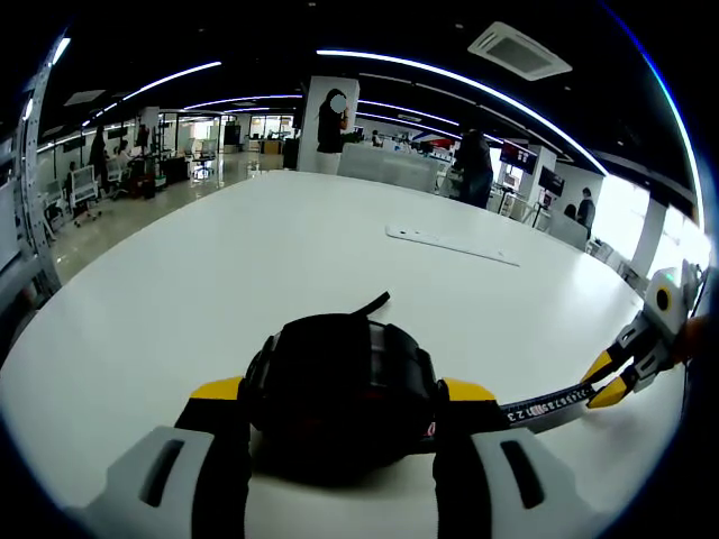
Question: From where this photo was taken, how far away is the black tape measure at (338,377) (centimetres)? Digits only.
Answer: 7.5

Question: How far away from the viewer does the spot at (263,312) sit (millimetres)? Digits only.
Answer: 200

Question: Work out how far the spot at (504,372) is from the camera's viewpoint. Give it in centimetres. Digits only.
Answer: 17.2

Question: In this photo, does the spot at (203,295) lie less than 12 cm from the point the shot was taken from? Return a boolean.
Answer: False

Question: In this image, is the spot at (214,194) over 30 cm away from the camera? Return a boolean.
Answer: True

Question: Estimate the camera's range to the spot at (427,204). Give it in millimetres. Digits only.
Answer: 711

